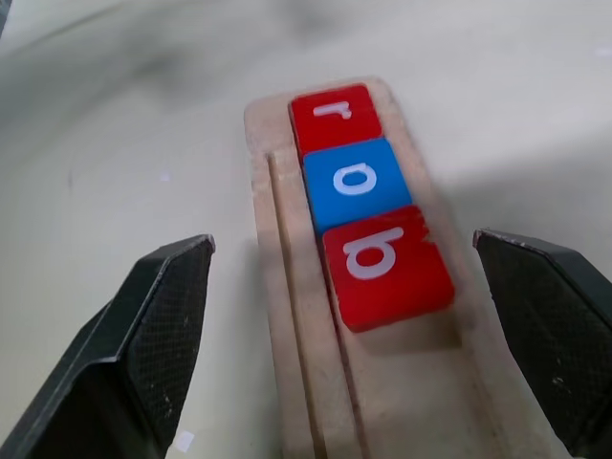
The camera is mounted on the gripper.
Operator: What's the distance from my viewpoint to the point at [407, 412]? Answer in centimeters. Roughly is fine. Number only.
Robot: 9
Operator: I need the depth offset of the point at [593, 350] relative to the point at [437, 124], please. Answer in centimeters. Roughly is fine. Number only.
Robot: -9
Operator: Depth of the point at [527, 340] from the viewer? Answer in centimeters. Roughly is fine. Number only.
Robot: 8
